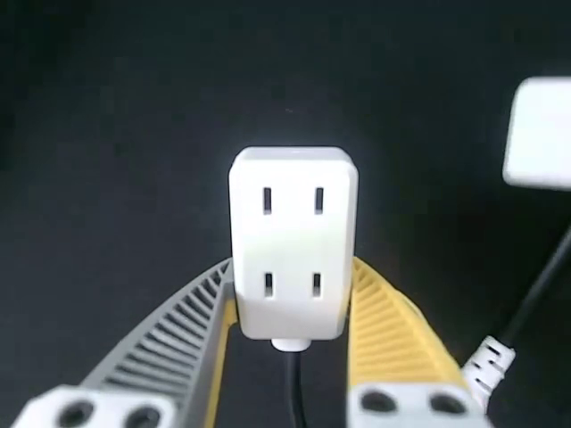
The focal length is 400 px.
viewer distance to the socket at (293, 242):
4.1 inches
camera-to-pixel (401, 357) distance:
3.4 inches
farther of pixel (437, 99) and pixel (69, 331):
pixel (69, 331)
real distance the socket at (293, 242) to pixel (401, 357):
1.4 inches
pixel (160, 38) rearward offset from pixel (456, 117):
3.2 inches
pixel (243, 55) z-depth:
7.9 inches
